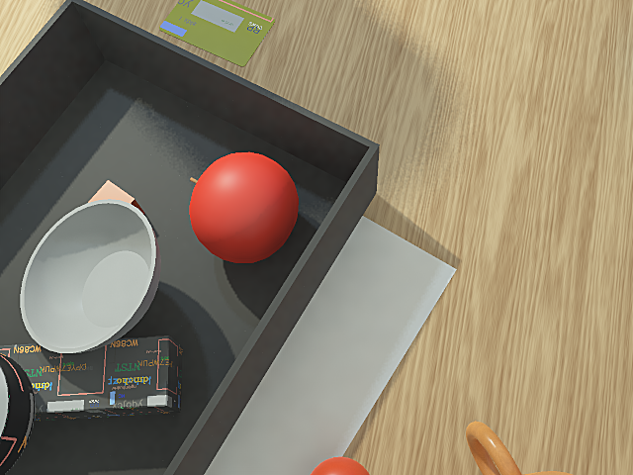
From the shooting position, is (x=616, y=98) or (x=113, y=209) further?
(x=616, y=98)

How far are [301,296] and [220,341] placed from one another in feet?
0.233

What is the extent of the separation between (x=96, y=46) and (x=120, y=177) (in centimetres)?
11.3

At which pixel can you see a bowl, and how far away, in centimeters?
[91,277], 47.6 centimeters

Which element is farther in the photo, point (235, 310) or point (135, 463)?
point (235, 310)

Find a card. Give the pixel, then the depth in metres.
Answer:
(219,28), 0.577 metres

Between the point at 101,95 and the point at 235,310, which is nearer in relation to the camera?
the point at 235,310

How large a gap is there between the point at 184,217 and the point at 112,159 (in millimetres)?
79

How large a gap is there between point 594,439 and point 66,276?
1.218 ft

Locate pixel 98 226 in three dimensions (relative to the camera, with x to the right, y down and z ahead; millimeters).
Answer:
(-151, -8, 472)

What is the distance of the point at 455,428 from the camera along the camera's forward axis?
0.450m

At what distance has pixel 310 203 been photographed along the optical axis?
512 millimetres

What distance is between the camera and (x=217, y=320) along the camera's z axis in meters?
0.483

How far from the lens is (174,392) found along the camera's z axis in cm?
44.7

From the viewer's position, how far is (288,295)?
1.374 ft

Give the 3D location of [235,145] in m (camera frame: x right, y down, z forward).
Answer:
(-0.063, -0.072, 0.533)

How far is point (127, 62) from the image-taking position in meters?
0.548

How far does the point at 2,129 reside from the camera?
501 millimetres

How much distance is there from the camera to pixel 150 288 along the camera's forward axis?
41.8 cm
